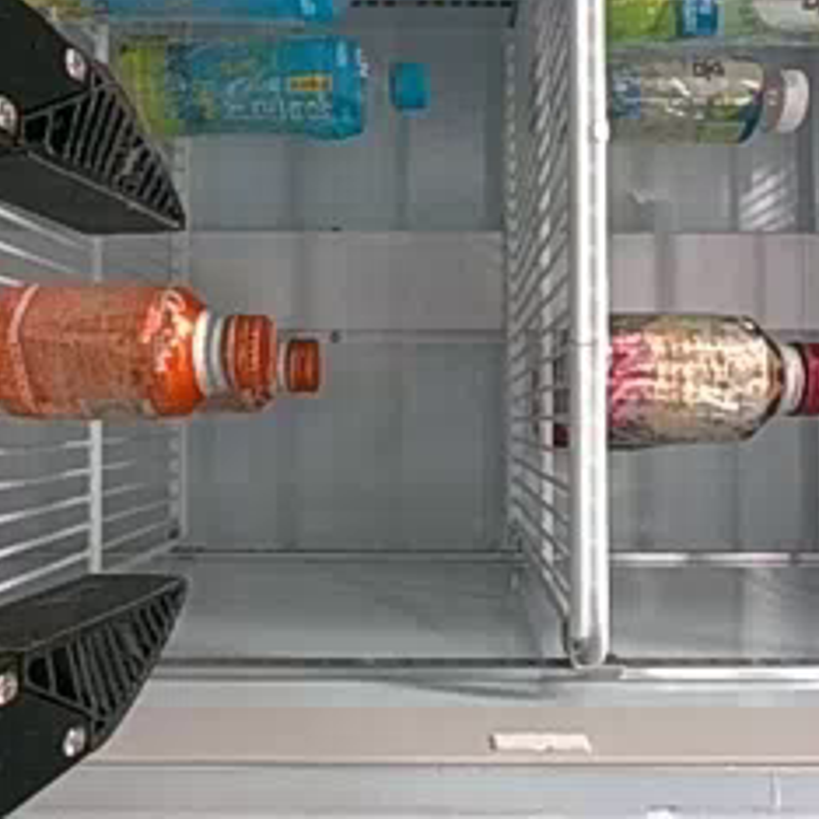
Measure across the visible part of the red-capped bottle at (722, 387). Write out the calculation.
Real size ≈ 6.0 cm
Endpoints: (722, 316), (722, 439)
Size in the image = 439 - 316 = 123 px
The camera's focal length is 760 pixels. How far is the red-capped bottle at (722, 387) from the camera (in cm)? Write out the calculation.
Depth = focal length × real size / size in the image = 760 × 6.0 / 123 = 37.1 cm
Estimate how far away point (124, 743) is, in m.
0.278
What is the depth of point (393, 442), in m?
0.666
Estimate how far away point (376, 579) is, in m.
0.549
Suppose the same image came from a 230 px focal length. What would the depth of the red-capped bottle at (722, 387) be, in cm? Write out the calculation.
Depth = focal length × real size / size in the image = 230 × 6.0 / 123 = 11.2 cm
